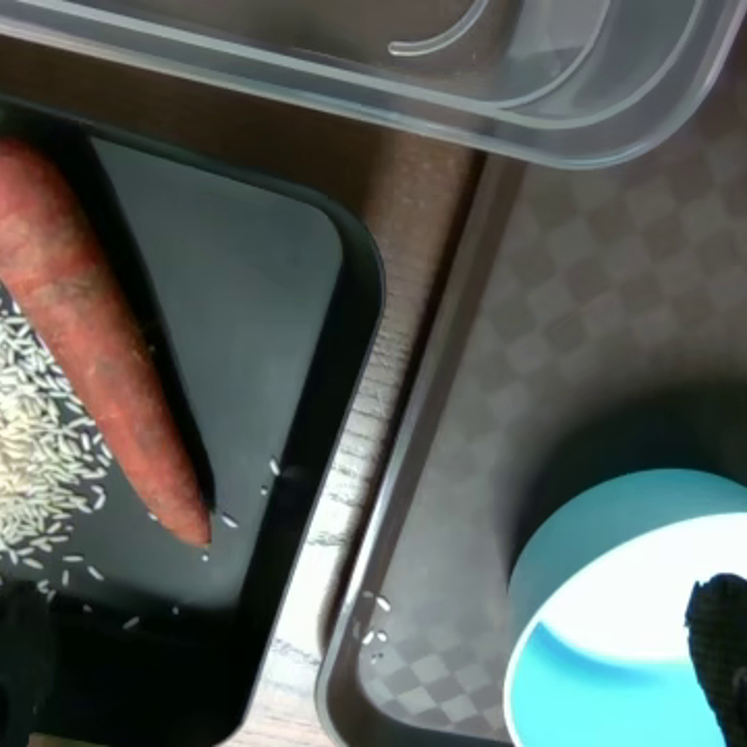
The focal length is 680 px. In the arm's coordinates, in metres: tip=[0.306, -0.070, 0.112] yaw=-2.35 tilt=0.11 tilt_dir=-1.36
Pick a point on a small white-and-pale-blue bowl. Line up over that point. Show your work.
Small white-and-pale-blue bowl: at (667, 528)
Going straight down, the gripper lands at: (341, 360)
Error right in the image ≈ 0.085 m
Error up in the image ≈ -0.037 m
Image right, in the arm's axes = (cos(yaw), sin(yaw)) = (cos(-2.35), sin(-2.35)) = (-0.703, -0.711)
Image up, in the arm's axes = (-sin(yaw), cos(yaw)) = (0.711, -0.703)
Move = error right · image right + error up · image up = 0.085 · (-0.703, -0.711) + (-0.037) · (0.711, -0.703) = (-0.086, -0.034) m
New position = tip + move = (0.306, -0.070) + (-0.086, -0.034) = (0.220, -0.104) m
Length of the move = √((-0.086)² + (-0.034)²) = 0.092 m
Lined up before moving (within 0.02 m)? 0.092 ≥ 0.02, so no
